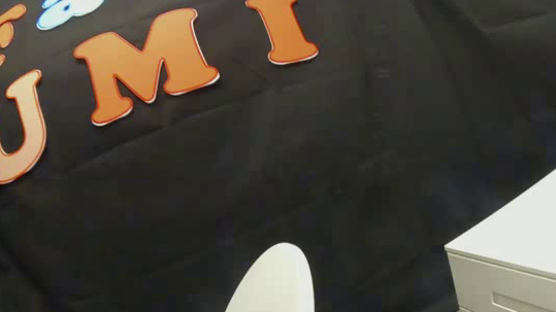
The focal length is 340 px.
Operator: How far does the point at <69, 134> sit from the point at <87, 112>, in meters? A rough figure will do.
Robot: I'd say 0.09 m.
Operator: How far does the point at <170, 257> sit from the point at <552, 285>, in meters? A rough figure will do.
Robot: I'd say 0.98 m.
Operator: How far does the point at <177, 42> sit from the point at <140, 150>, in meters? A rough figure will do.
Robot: I'd say 0.41 m.
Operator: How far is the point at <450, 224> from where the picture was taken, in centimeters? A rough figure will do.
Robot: Close to 117 cm.
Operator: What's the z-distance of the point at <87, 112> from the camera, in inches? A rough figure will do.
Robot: 37 in.
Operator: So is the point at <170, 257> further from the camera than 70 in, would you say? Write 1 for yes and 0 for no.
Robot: 0
